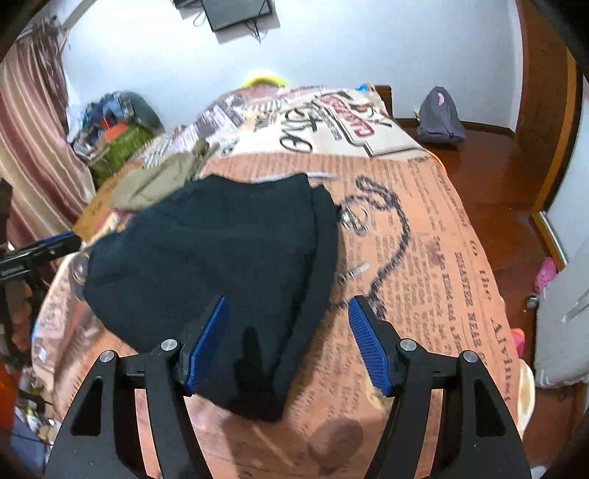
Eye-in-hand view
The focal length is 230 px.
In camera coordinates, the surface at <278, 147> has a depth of 36.5 centimeters.
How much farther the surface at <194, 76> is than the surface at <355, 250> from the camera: 94.2 centimeters.
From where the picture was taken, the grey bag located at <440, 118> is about 100.1 centimeters away.
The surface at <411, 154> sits 32.9 centimeters from the camera.
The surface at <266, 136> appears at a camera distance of 38.7 centimeters.
